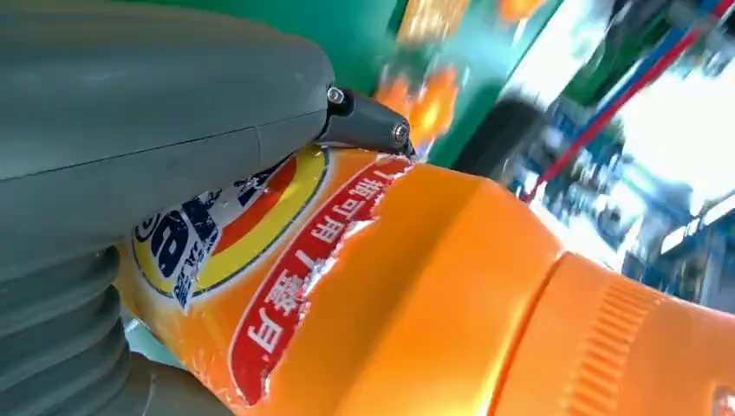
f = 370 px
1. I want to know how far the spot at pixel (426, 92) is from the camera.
19 inches
